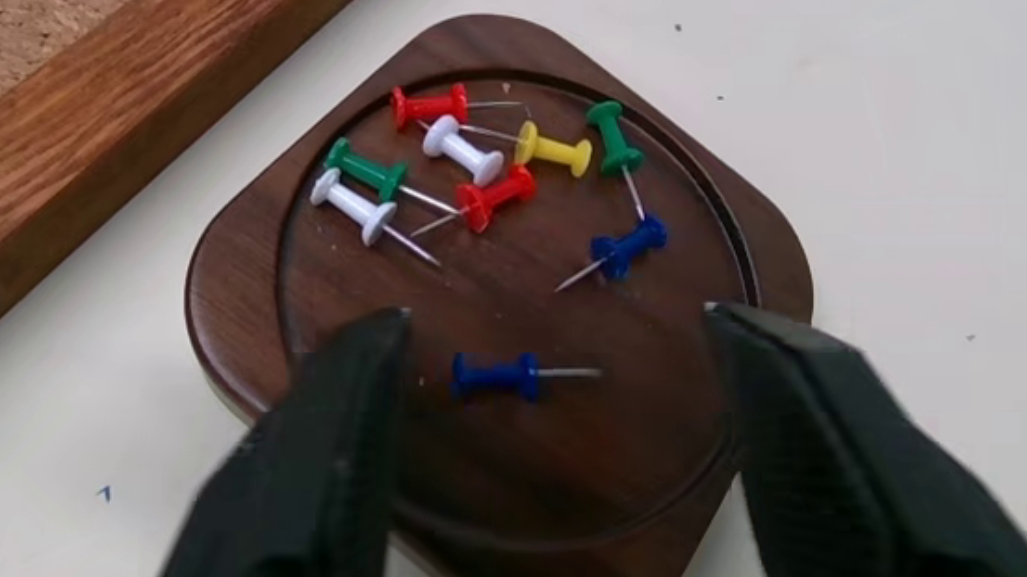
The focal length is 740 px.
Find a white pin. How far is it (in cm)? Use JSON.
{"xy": [442, 141], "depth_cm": 13.2}
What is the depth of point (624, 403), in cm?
12.3
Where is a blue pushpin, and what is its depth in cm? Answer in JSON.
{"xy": [520, 375], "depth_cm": 12.0}
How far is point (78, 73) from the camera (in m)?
0.11
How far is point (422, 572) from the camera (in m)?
0.11
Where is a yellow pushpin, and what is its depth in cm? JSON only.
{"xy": [533, 147], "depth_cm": 13.8}
